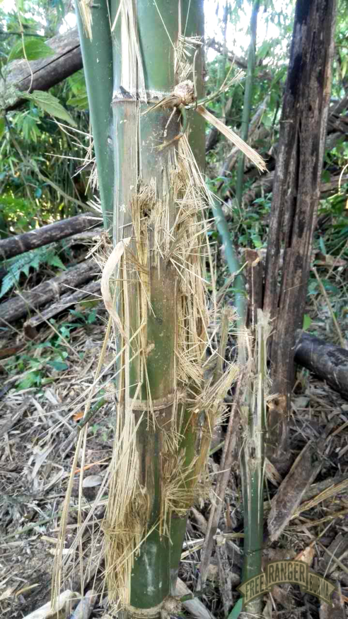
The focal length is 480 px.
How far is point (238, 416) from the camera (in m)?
1.741
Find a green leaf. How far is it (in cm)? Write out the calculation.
Position in the image: (50, 105)
Edges: (25, 93), (75, 123)
Size in pixels = √((75 − 25)² + (123 − 93)²) = 58 px
Real size ≈ 18.0 cm
Depth = focal length × real size ÷ size in pixels = 480 × 18.0 ÷ 58 = 149.0 cm
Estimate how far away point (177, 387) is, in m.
1.255
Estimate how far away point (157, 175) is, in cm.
107.6
